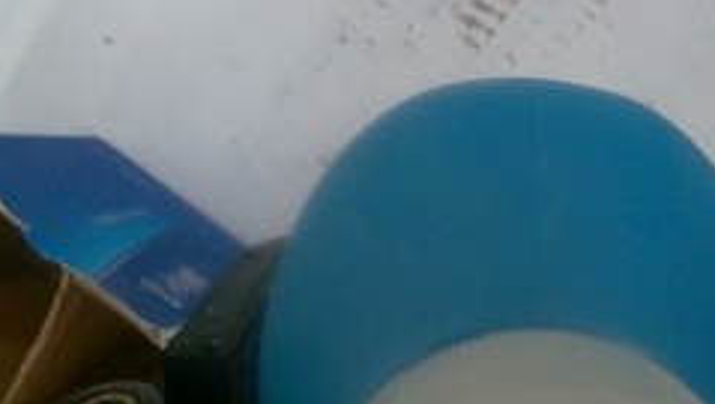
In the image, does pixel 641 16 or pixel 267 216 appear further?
pixel 267 216

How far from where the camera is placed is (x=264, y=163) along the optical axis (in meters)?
0.428

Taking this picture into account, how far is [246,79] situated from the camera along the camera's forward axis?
424 millimetres

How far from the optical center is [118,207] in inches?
14.14

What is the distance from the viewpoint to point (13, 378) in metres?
0.348

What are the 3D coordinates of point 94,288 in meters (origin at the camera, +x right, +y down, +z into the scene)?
(-0.107, 0.036, 0.274)

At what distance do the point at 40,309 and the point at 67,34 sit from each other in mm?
175

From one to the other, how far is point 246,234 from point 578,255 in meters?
0.377

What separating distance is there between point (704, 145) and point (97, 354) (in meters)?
0.386

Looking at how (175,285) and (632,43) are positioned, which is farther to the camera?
(632,43)

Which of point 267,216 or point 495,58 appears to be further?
point 267,216

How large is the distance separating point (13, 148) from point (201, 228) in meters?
0.109

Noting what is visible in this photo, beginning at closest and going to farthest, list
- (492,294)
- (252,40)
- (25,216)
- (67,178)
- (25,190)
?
(492,294) → (25,216) → (25,190) → (67,178) → (252,40)

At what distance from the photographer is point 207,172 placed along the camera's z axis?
43.4 cm

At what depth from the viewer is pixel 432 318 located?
70mm

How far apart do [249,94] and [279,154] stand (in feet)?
0.137

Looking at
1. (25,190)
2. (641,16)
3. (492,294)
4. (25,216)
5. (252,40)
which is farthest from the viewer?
(252,40)

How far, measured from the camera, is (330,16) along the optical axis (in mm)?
412

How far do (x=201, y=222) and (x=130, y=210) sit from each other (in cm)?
5.9

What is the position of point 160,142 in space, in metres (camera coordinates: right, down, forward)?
(-0.127, -0.038, 0.437)

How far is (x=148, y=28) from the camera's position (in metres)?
0.429

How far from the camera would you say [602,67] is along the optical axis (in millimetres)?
390

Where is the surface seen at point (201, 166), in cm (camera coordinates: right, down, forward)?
(-10.0, -2.3, 43.4)
